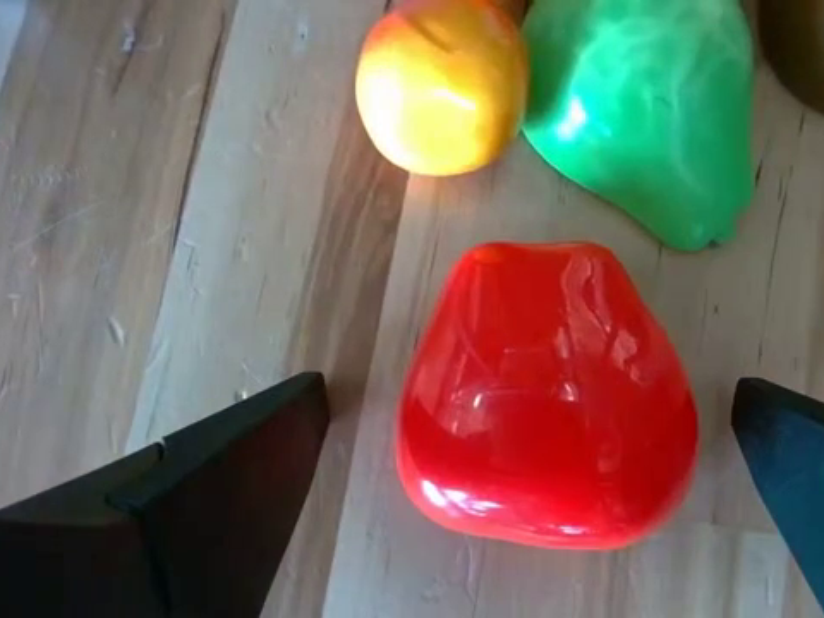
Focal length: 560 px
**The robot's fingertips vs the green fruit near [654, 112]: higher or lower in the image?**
Lower

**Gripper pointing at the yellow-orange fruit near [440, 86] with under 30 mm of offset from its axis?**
No

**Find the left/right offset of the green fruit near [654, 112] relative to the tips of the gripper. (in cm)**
2 cm to the right

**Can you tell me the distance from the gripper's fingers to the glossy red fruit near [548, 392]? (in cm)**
2 cm

